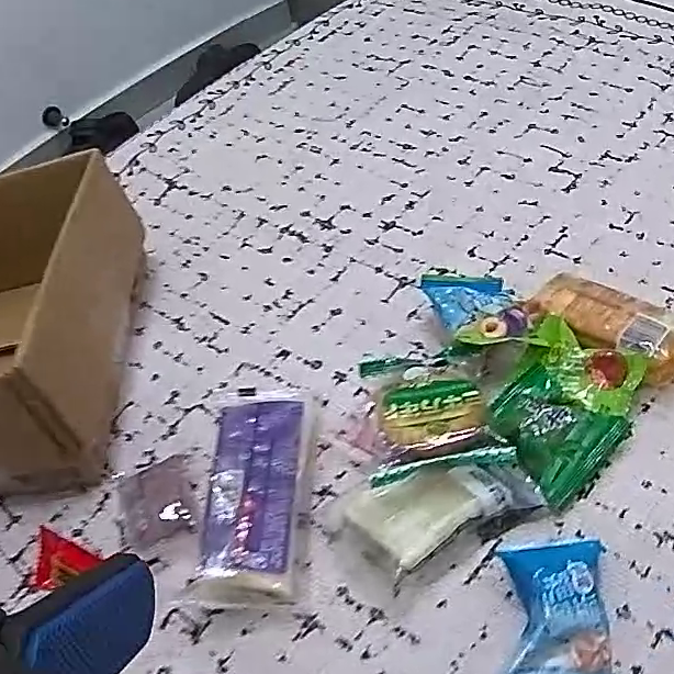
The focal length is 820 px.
In the picture, is moving to the blue candy seen at column 557, row 615 from the centre a move towards or away from the right edge? -> towards
After a horizontal mirror of the image, is the long purple pack seen at column 254, row 492 found to the right or left of the blue candy seen at column 557, row 615? -> right
To move the orange pack seen at column 619, row 322 to the centre of the picture, should it be slid right or left? -> left
If the wrist camera were rolled a half turn about its viewing axis before the shot, which side of the long purple pack seen at column 254, row 492 would the orange pack seen at column 619, row 322 appear on, right or left? -> left
In a top-to-bottom list of what's in the photo, would the long purple pack seen at column 254, row 492 be placed ahead of the blue candy seen at column 557, row 615? -> yes
